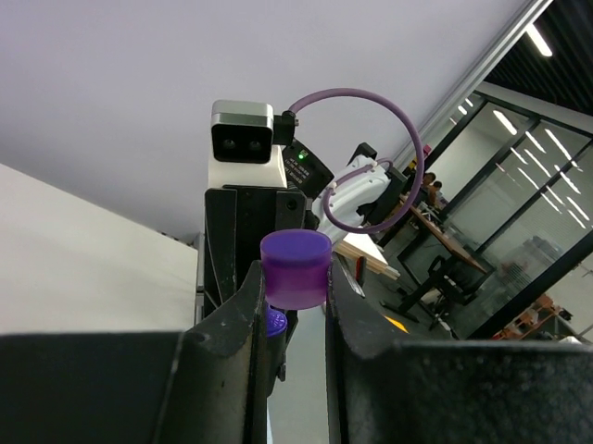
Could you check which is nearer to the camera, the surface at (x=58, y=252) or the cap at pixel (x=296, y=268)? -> The cap at pixel (x=296, y=268).
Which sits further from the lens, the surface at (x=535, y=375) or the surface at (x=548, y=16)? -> The surface at (x=548, y=16).
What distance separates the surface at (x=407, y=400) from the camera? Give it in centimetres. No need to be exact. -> 5 cm.
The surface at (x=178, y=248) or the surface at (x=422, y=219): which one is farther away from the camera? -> The surface at (x=422, y=219).
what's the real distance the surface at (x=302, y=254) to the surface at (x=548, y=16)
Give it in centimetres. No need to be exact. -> 394 cm.
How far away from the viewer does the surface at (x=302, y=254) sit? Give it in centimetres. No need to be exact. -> 13 cm.
